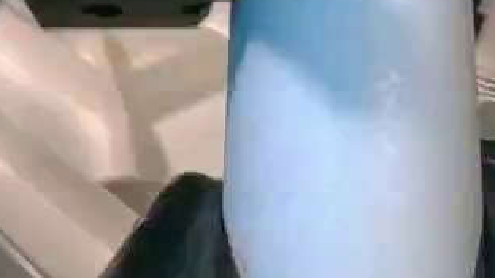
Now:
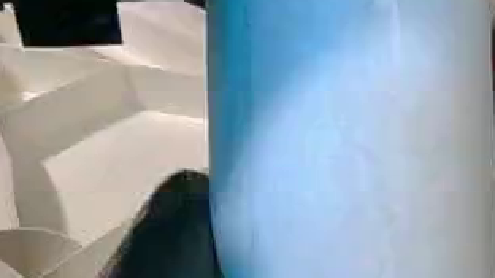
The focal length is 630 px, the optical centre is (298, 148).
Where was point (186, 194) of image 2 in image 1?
on the gripper
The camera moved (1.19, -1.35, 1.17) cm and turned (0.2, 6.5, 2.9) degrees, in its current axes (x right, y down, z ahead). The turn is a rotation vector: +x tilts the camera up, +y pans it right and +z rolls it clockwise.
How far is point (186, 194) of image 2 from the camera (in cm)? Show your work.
In image 1: it moves with the camera, so can't triangulate
Estimated depth ≈ 8.7 cm
